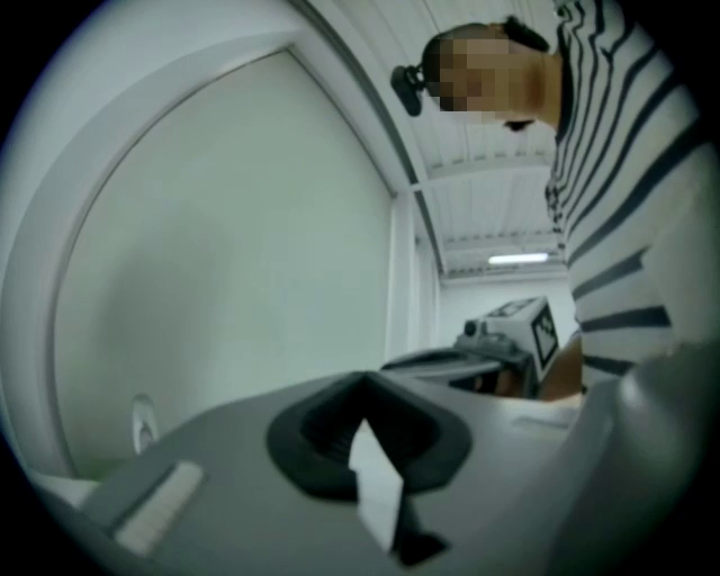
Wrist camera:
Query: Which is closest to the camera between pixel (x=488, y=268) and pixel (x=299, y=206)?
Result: pixel (x=299, y=206)
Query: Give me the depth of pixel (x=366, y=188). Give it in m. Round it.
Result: 1.2m
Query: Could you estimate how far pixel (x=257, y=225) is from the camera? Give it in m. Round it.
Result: 0.5m
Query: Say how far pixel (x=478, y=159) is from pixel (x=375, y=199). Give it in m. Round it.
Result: 1.3m
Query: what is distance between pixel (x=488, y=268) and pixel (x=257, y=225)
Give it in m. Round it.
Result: 5.0m
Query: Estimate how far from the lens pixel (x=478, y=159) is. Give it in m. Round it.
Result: 1.3m
